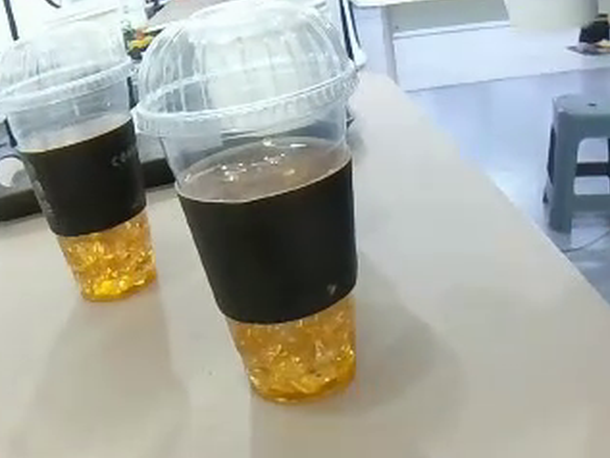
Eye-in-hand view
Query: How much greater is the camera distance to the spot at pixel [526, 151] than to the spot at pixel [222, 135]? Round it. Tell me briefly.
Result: I'd say 282 cm.
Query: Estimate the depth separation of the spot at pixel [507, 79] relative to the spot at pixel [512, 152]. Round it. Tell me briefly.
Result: The spot at pixel [507, 79] is 124 cm farther back.
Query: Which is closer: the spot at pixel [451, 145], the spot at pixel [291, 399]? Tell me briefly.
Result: The spot at pixel [291, 399], by the look of it.
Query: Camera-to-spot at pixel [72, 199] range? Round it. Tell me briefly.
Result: Its depth is about 41 cm.
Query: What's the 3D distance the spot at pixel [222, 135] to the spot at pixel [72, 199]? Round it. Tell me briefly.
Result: 20 cm
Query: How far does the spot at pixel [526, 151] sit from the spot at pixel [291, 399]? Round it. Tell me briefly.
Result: I get 297 cm.
